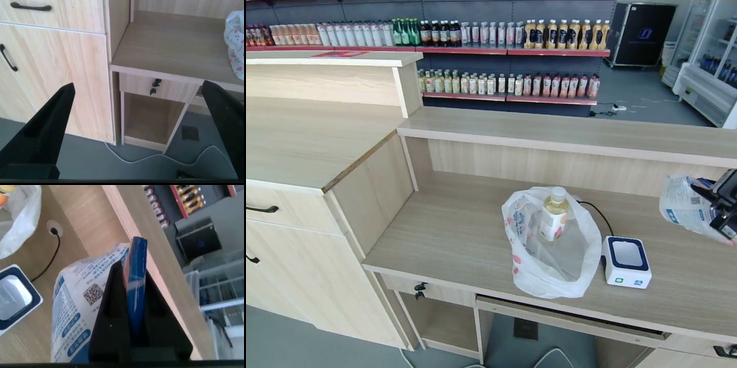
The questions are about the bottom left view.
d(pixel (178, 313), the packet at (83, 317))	32.2 cm
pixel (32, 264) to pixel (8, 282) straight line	11.9 cm
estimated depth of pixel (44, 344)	37.2 cm
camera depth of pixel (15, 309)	29.0 cm
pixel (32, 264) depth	40.2 cm
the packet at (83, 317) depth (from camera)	10.4 cm
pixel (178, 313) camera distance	38.3 cm
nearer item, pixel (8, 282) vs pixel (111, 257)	pixel (111, 257)
